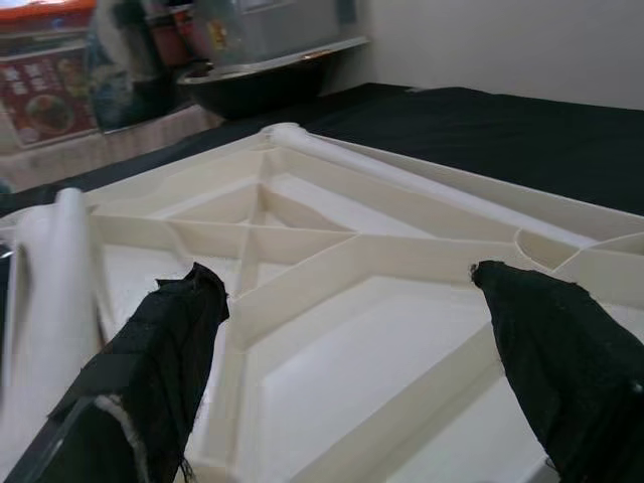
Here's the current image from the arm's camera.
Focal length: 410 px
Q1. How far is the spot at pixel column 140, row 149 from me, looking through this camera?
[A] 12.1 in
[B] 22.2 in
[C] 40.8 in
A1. C

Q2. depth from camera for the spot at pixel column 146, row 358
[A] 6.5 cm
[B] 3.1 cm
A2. A

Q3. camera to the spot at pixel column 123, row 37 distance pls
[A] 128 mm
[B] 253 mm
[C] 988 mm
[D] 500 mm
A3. C

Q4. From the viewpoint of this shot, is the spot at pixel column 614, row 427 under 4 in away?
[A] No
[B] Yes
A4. B

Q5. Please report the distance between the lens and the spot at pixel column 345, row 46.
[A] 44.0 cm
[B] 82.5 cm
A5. B

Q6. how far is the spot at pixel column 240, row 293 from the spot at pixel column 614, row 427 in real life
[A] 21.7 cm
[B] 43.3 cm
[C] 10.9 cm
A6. A

